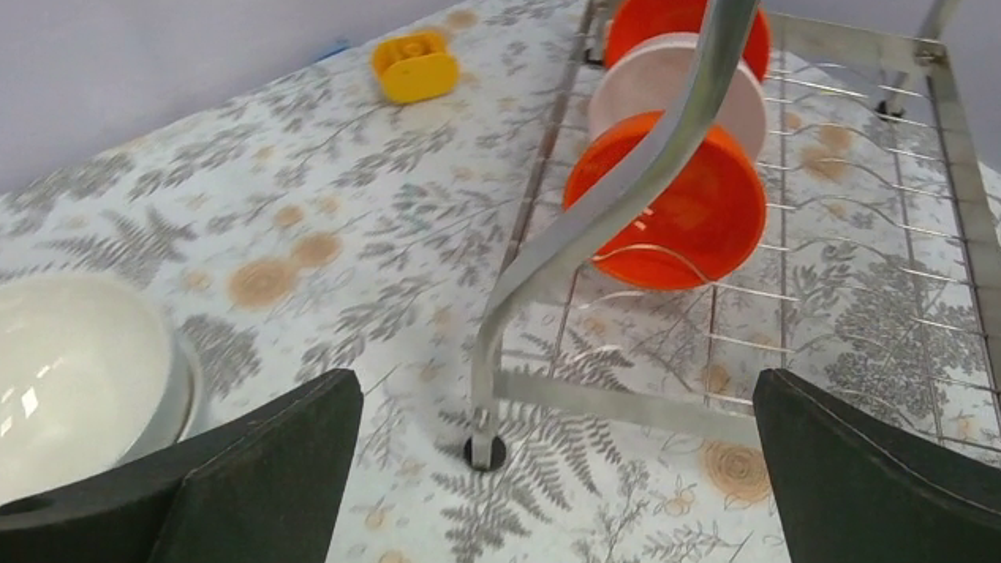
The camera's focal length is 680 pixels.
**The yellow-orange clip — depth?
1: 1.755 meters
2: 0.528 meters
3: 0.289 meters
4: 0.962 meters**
2

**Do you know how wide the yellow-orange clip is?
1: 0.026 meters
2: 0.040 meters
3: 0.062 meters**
3

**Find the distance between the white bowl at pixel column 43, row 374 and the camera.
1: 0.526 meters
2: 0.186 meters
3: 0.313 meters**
3

